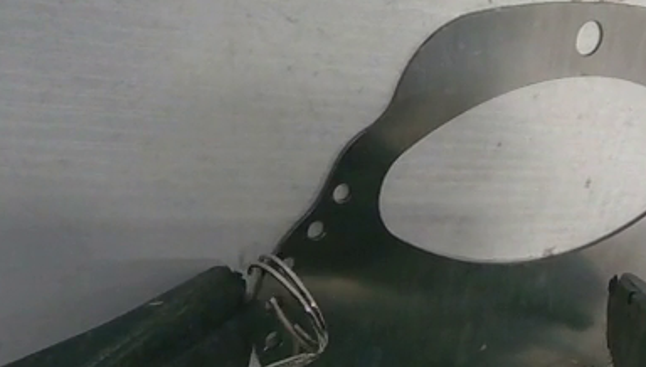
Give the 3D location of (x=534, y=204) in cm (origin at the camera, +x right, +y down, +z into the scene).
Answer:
(5.6, 0.6, 18.8)

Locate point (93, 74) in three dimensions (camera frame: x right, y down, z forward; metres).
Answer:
(-0.038, -0.018, 0.131)

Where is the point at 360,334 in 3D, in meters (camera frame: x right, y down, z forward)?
(0.010, 0.037, 0.178)

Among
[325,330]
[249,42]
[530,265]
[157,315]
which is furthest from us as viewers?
[530,265]

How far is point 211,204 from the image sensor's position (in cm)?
14.9

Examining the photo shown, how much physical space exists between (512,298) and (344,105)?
0.267 feet

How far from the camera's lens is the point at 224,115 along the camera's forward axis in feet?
0.47

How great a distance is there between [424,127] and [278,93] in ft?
0.12

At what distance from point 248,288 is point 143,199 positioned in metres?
0.03

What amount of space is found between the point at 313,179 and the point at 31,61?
0.06 metres

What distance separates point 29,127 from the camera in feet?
0.42

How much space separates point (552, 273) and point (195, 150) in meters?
0.11

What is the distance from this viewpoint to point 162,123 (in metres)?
0.14

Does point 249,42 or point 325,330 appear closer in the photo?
point 249,42

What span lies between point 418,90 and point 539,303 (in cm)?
8.2

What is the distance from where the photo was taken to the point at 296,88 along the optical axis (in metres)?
0.15

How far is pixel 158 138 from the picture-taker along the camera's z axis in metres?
0.14

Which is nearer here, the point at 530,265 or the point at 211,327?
the point at 211,327

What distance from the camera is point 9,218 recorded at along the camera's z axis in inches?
5.25

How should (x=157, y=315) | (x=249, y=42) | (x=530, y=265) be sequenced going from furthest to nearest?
(x=530, y=265)
(x=249, y=42)
(x=157, y=315)

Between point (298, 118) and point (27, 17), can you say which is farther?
point (298, 118)

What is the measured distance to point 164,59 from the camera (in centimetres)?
13.5

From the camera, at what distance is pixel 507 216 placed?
185 millimetres
